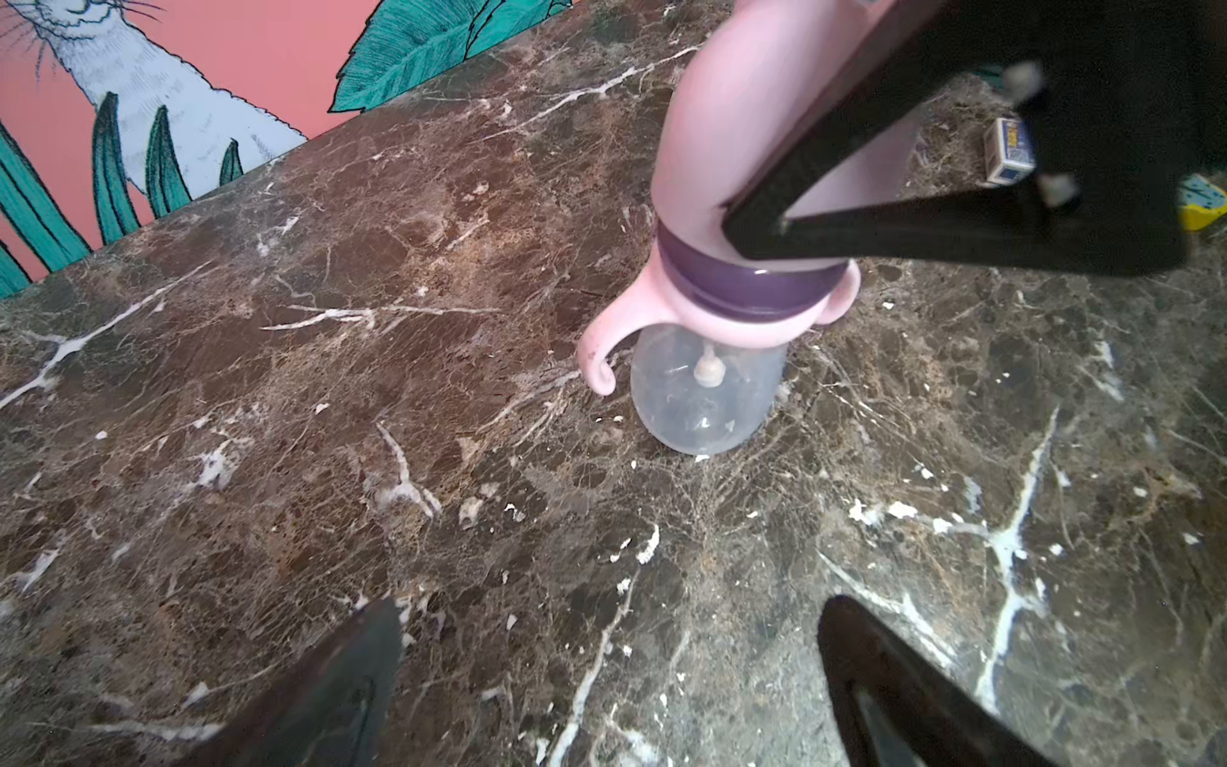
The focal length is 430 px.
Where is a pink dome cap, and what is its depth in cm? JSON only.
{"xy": [717, 126], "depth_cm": 11.0}
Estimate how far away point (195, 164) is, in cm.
39.0
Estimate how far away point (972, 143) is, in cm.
38.6
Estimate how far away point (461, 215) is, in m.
0.355
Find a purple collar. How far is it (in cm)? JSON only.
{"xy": [730, 289], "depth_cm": 13.2}
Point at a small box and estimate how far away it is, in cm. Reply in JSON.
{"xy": [1008, 149], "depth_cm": 35.3}
